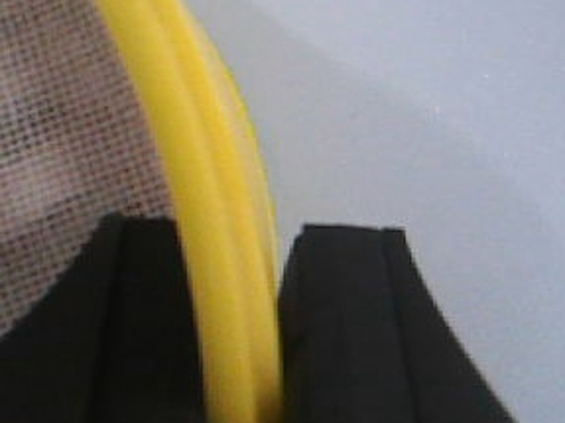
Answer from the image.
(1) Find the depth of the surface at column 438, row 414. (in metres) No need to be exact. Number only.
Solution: 0.09
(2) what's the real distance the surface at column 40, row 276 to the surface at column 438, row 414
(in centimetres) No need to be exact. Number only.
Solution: 8
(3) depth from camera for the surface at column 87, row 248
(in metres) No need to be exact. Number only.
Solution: 0.10
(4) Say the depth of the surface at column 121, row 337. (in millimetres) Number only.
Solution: 93
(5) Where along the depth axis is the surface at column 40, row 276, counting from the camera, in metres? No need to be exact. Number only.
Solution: 0.14
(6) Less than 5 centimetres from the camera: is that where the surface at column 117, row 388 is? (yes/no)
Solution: No
